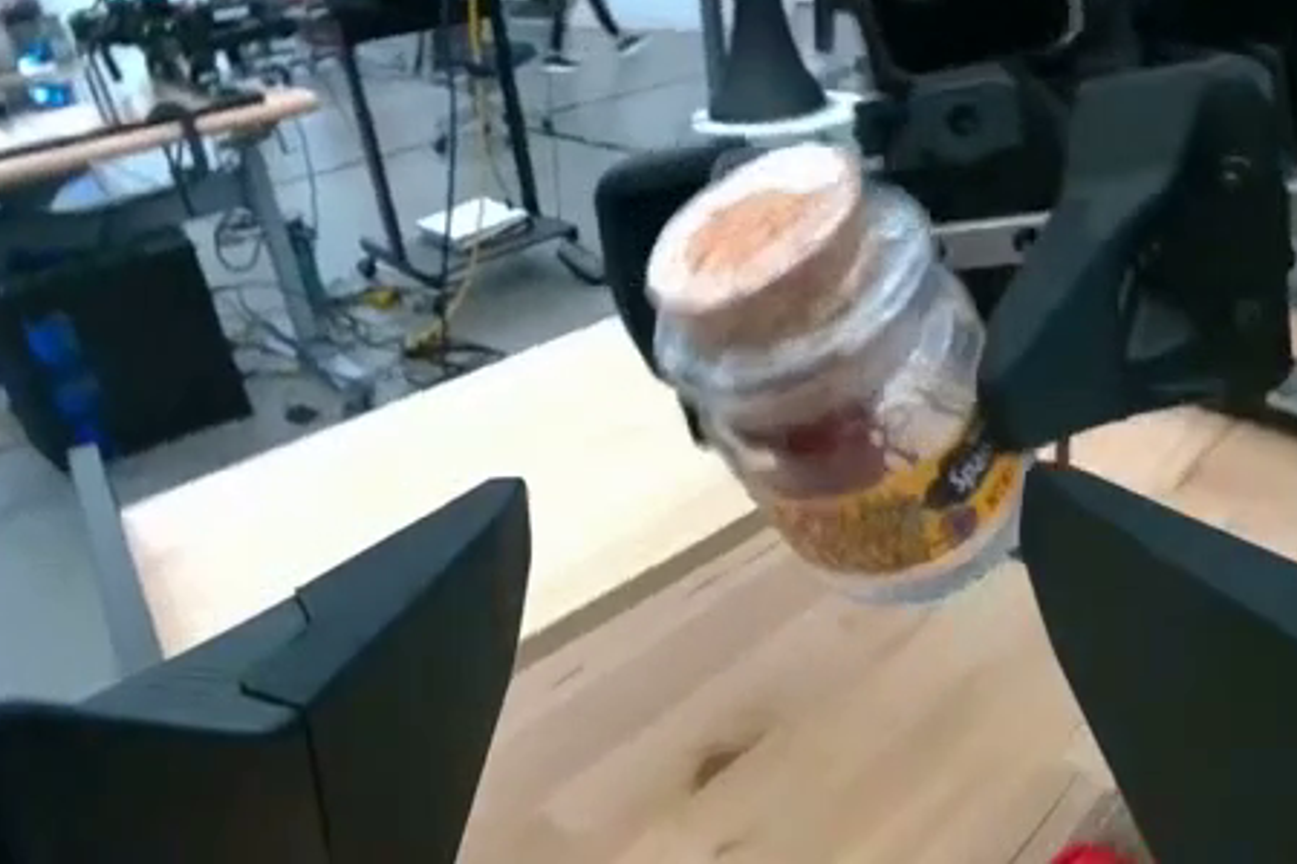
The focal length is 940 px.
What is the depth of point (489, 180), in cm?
359.4
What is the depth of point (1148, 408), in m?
0.152
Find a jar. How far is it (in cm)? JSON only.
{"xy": [821, 359], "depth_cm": 11.3}
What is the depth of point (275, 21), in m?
2.714
